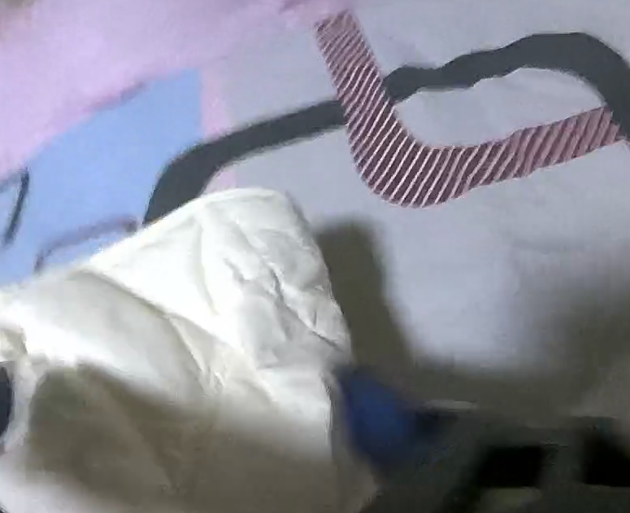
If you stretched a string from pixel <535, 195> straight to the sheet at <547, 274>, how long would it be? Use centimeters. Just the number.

3.9

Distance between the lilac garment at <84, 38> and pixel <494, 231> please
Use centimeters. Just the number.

46.1

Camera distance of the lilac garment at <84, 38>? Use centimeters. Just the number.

53.9

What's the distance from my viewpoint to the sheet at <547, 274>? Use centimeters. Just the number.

22.7

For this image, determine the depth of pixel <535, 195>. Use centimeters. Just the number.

24.9

